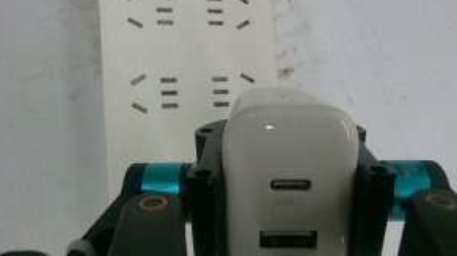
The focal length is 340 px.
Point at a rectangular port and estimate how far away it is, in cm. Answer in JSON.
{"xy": [274, 239], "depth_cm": 9.2}
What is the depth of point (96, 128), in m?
0.19
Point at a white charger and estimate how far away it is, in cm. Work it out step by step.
Pixel: (289, 142)
Opposite edges: (226, 197), (352, 197)
Span in the image = 352 - 226 = 126 px
True span: about 3.3 cm
Depth = focal length * true span / span in the image = 340 * 3.3 / 126 = 8.9 cm
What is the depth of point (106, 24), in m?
0.16
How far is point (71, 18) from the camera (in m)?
0.19
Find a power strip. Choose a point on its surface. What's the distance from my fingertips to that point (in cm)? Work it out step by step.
Where the fingertips would meet: pixel (276, 187), depth: about 11.2 cm
Power strip: pixel (187, 41), depth: about 17.0 cm
Forward = object depth - fingertip depth = 17.0 - 11.2 = 5.8 cm
Right of the fingertips: about -4.0 cm
Down from the fingertips: about -7.0 cm
Distance = sqrt(forward^2 + right^2 + down^2) = sqrt(5.8^2 + (-4.0)^2 + (-7.0)^2) = 9.9 cm
